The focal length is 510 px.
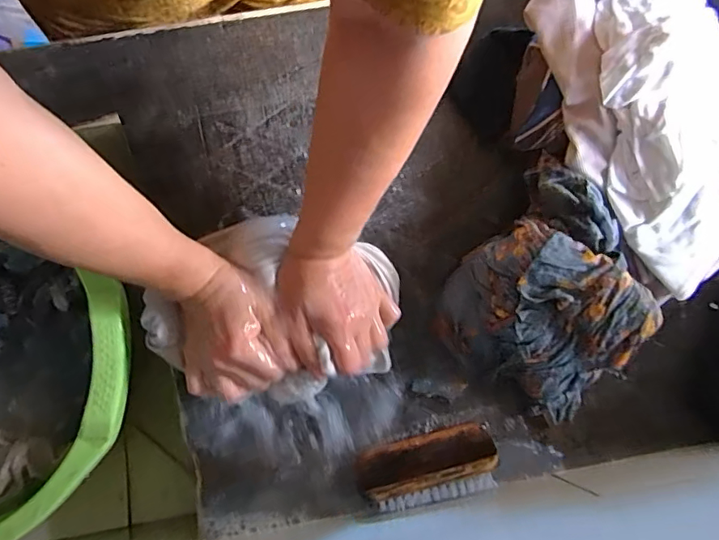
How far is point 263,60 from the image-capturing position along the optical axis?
1.682 ft

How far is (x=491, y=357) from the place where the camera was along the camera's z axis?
0.473m

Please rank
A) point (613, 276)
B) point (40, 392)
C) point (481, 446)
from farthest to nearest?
1. point (40, 392)
2. point (481, 446)
3. point (613, 276)

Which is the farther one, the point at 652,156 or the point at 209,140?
the point at 209,140

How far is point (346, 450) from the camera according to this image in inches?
19.28

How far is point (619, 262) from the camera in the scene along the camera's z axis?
1.379 ft

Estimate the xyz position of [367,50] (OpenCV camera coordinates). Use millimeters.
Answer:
(5, -132, 306)

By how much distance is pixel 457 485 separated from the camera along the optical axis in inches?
18.02

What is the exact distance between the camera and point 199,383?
456mm

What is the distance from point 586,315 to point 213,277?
317mm

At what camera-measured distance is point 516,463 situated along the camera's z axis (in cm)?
49.9

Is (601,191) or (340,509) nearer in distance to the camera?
(601,191)

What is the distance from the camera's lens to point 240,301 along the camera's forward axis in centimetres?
43.2

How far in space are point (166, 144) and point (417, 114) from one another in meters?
0.290

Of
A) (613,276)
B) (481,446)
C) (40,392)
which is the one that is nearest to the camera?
(613,276)

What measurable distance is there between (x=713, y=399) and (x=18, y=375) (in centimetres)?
69.9

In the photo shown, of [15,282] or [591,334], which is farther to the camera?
[15,282]

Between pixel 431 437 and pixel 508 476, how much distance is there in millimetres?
87

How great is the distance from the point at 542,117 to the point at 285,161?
0.810ft

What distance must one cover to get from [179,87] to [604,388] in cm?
52.7

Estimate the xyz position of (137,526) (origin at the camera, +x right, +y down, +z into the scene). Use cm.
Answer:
(-26.8, 30.9, 61.1)

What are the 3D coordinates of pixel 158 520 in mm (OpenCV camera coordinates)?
(-245, 304, 616)

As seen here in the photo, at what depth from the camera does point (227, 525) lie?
48.3 centimetres
